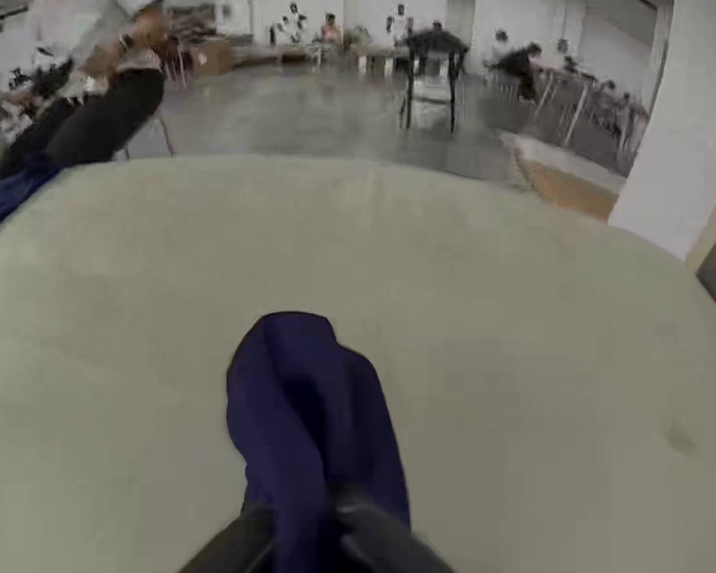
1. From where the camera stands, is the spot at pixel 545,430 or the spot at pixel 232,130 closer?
The spot at pixel 545,430.
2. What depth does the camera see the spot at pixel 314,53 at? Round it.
19ft.
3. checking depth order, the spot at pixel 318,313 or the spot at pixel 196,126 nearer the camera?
The spot at pixel 318,313.
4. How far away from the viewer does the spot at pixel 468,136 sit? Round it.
8ft.
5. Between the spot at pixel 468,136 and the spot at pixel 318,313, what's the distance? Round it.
9ft.
